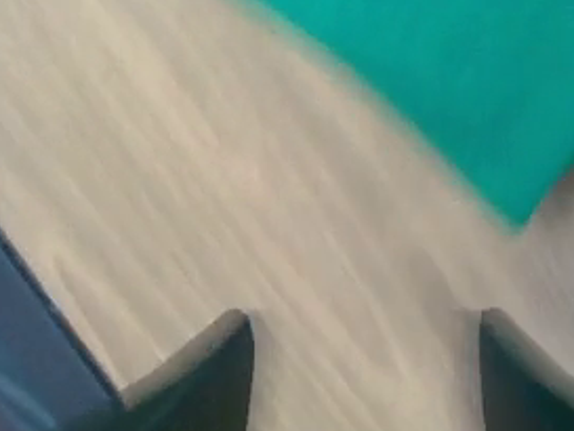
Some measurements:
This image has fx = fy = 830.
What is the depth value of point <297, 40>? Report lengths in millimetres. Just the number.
192
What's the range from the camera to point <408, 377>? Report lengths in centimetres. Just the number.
21.3
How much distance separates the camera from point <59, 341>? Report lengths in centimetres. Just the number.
30.4
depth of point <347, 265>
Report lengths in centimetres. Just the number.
21.0
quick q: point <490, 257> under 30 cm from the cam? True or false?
True
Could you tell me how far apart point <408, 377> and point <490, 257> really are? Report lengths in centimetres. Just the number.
4.6
